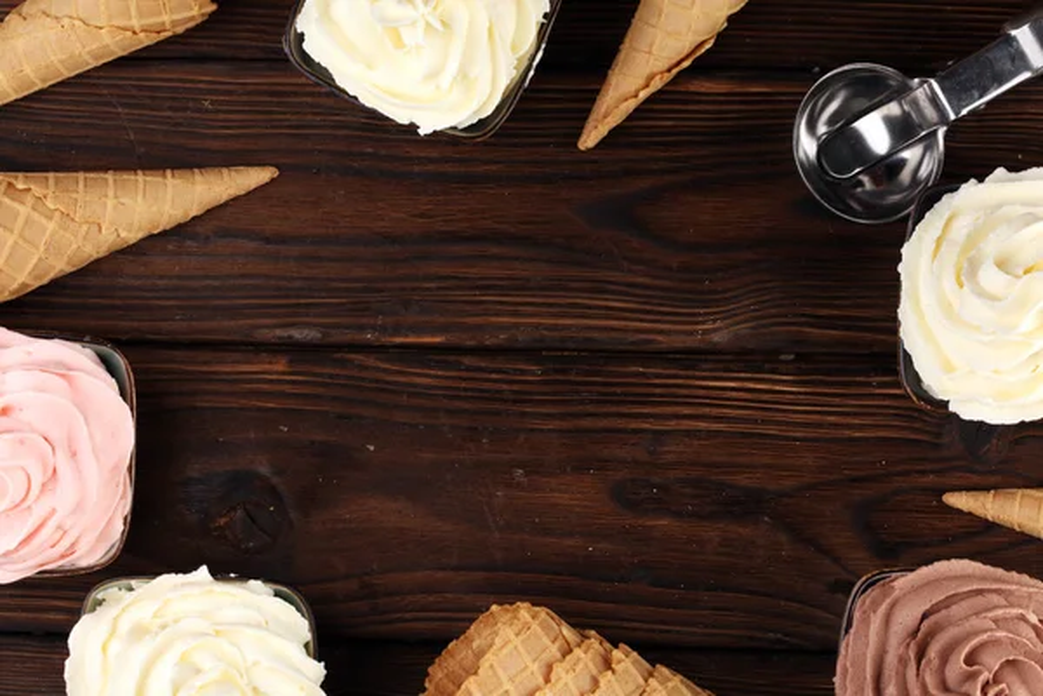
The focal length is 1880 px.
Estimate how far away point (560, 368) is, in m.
0.61
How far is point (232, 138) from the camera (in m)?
0.62
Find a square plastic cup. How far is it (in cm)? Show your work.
Location: (131, 401)
Endpoints: (96, 571), (108, 343)
Span in pixels = sqrt((108 - 96)^2 + (571 - 343)^2) = 228 px
Actual span ≈ 7.2 cm
Distance = focal length * actual span / span in pixels = 1880 * 7.2 / 228 = 59.4 cm
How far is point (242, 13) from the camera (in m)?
0.61
